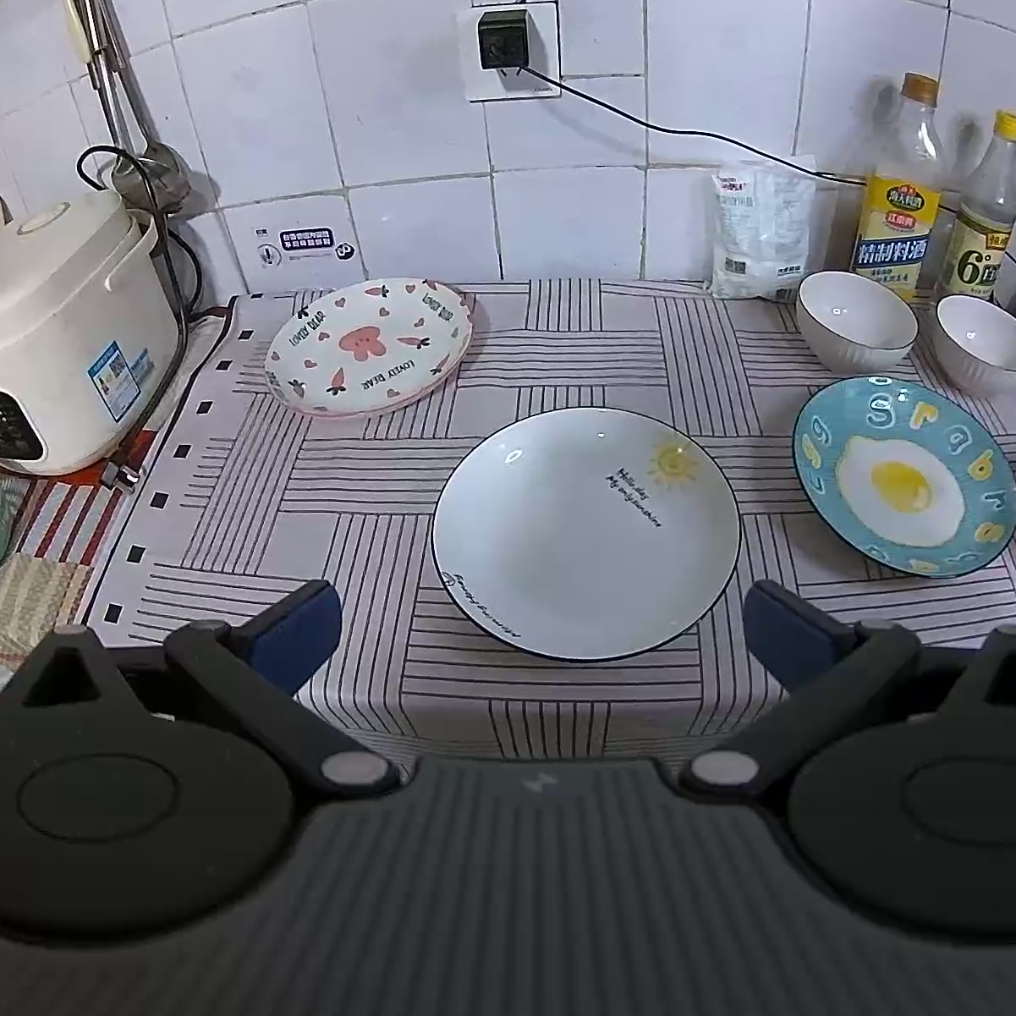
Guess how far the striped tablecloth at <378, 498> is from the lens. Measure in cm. roughly 48.6 cm
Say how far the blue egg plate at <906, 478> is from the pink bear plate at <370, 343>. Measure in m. roughly 0.499 m
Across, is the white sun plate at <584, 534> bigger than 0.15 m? yes
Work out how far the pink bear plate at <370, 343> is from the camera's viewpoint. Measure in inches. roughly 23.9 in
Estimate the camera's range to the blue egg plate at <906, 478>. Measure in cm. roughly 44.9 cm
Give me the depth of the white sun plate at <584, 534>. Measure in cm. roughly 44.7 cm
